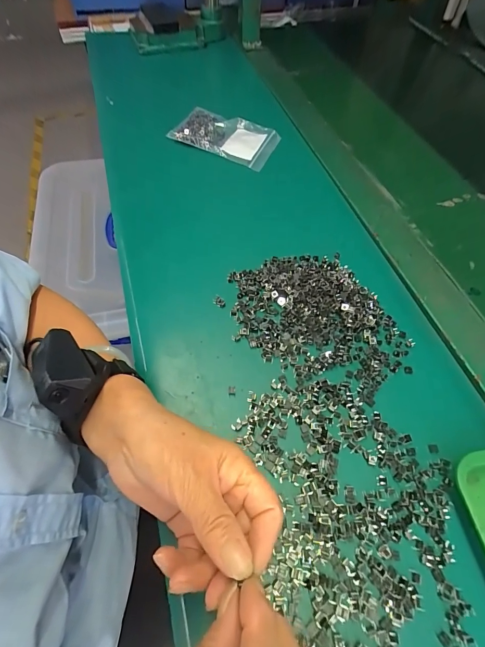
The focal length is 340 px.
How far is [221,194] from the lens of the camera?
564 mm

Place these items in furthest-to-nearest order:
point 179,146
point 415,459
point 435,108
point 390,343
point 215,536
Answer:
1. point 435,108
2. point 179,146
3. point 390,343
4. point 415,459
5. point 215,536

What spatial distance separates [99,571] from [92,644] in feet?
0.176

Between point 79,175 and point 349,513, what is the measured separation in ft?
3.563

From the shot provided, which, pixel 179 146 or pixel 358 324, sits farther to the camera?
pixel 179 146

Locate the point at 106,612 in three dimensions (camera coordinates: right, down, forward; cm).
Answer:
(-13.1, 27.8, 32.8)

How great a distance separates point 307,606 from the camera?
9.00 inches

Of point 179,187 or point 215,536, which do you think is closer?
point 215,536

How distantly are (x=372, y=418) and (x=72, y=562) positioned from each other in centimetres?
29.8

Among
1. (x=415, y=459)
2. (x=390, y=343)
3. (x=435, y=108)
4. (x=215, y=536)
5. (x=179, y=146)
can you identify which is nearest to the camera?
(x=215, y=536)

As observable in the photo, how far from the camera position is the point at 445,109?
1.120 meters

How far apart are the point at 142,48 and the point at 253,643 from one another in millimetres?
902

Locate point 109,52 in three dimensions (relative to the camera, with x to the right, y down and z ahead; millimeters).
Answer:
(-294, -597, 734)

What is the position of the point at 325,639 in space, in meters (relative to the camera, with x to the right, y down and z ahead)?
(0.053, 0.203, 0.220)

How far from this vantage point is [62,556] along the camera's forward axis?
242mm

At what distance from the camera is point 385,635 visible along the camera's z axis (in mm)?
223

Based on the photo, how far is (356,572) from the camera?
9.44 inches

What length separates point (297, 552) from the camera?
243mm

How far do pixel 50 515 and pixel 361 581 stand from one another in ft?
0.719

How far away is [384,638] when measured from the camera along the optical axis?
0.729 feet

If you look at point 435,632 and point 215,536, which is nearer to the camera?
point 215,536

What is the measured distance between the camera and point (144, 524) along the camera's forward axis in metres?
0.454

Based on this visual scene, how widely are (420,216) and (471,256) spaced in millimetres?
84
